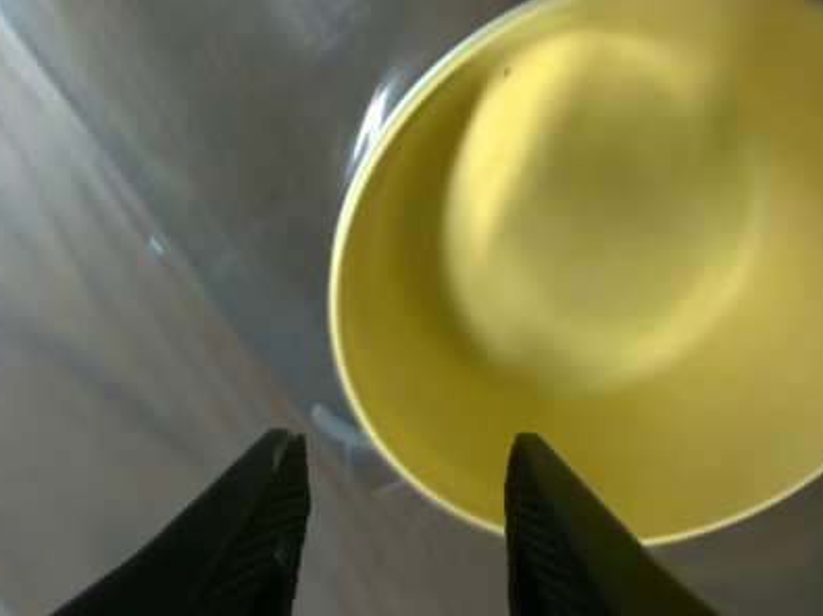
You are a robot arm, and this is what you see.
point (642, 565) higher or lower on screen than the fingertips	lower
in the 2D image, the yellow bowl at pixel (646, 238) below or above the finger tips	above
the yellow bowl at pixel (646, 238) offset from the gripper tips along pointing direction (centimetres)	9.0
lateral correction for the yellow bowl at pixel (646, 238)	right
